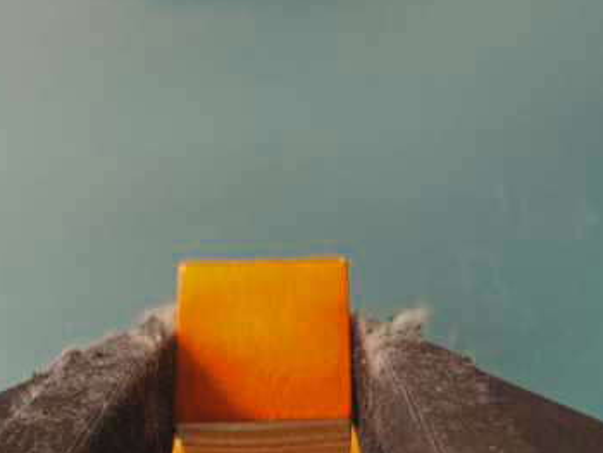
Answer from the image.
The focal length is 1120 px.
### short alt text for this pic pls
Orange block between fuzzy gripper fingers

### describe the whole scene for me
An orange block sits between two dark gripper fingers with fuzzy, worn-looking surfaces at the bottom of the frame. A brown strip with a wood-like grain shows along the block's lower edge. Behind it is a mostly plain grey-green surface with a few faint marks on the right.

### I'm trying to tell which is farther from the camera, the block seen at [264, 343] or the point at [402, 16]. Reply in plain English.
It would be the point at [402, 16].

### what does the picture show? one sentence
A close view of an orange block between two dark, fuzzy gripper fingers, against a plain grey-green background.

